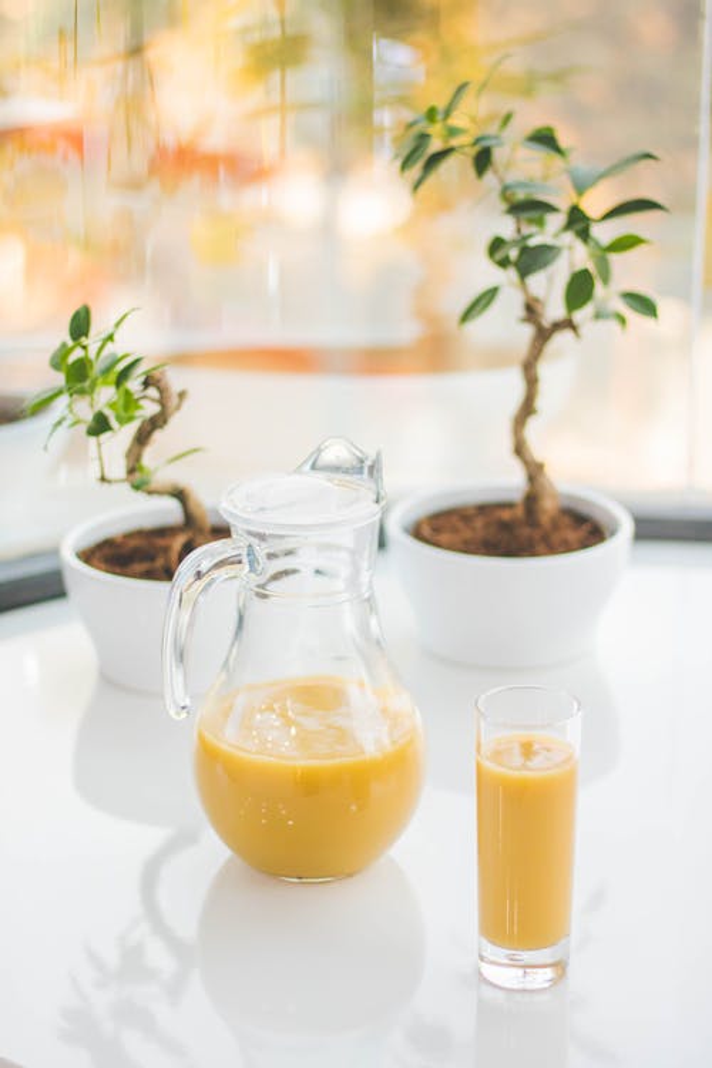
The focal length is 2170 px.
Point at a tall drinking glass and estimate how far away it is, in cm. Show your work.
Location: (526, 832)
Opposite edges: (523, 988), (529, 687)
Size in the image = sqrt((529 - 523)**2 + (988 - 687)**2) = 301 px
Real size ~ 15.2 cm
Depth = focal length * real size / size in the image = 2170 * 15.2 / 301 = 109.6 cm
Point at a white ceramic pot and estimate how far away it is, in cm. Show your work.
Location: (507, 585)
Opposite edges: (402, 580), (613, 588)
Size in the image = sqrt((613 - 402)**2 + (588 - 580)**2) = 211 px
Real size ~ 13.8 cm
Depth = focal length * real size / size in the image = 2170 * 13.8 / 211 = 141.9 cm
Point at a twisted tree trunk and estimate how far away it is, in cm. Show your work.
Location: (534, 467)
Opposite edges: (534, 296), (534, 524)
Size in the image = 524 - 296 = 228 px
Real size ~ 15.3 cm
Depth = focal length * real size / size in the image = 2170 * 15.3 / 228 = 145.6 cm
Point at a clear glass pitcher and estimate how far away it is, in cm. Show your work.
Location: (301, 674)
Opposite edges: (292, 473), (309, 879)
Size in the image = sqrt((309 - 292)**2 + (879 - 473)**2) = 406 px
Real size ~ 21.4 cm
Depth = focal length * real size / size in the image = 2170 * 21.4 / 406 = 114.4 cm
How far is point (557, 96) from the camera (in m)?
1.926
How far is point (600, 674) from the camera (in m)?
1.441
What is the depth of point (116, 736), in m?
1.355
